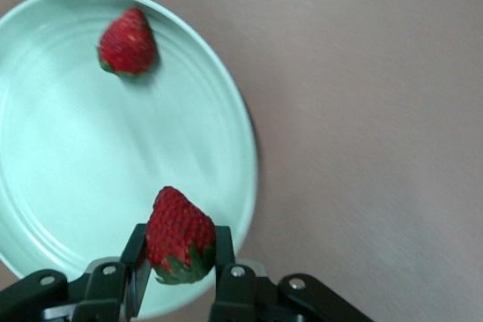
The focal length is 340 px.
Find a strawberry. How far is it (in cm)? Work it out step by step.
Pixel: (179, 235)
Edges: (181, 192), (181, 283)
Apparent size = 283 - 192 = 91 px
Actual size ≈ 3.8 cm
Distance from the camera = focal length × actual size / apparent size = 340 × 3.8 / 91 = 14.2 cm
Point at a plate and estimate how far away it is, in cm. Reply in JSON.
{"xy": [25, 204], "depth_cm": 24.0}
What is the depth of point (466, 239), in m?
0.180
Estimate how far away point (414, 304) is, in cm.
19.2
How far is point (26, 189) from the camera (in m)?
0.239
